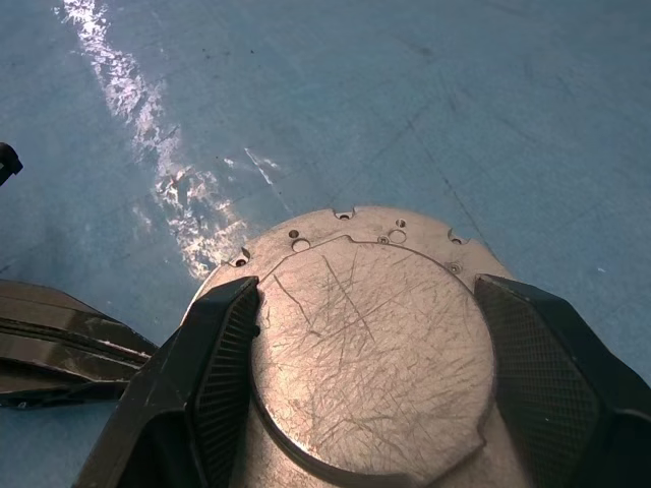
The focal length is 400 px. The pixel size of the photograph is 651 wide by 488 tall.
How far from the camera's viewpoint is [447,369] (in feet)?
0.281

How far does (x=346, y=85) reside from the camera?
204 mm

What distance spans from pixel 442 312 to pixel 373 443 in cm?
3.3

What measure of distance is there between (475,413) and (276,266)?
5.8 cm

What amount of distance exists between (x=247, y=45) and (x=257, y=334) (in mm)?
186

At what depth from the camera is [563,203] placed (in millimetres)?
165

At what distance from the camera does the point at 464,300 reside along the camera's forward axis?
9.6 cm

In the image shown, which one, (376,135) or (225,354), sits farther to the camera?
(376,135)

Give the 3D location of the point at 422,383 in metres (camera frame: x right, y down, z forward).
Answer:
(0.021, 0.029, 0.084)

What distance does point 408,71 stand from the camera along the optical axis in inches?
8.14

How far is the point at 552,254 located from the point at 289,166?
0.113 metres

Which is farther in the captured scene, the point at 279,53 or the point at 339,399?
the point at 279,53

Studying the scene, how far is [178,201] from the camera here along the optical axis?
17.3cm

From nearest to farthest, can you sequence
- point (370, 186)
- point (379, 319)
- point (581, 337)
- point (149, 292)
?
point (581, 337) → point (379, 319) → point (149, 292) → point (370, 186)

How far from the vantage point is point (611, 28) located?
0.714 feet

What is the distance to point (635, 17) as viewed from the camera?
0.221m

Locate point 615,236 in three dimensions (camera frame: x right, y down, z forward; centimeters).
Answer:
(11.6, -0.3, 15.6)

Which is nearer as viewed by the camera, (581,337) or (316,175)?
(581,337)

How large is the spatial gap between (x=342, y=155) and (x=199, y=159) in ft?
0.212

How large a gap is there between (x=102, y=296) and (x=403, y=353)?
119 millimetres

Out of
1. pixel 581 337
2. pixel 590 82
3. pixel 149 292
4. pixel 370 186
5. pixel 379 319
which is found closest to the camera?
pixel 581 337

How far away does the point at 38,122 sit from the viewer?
20.2cm

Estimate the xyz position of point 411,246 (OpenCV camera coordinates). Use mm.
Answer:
(26, 1, 113)
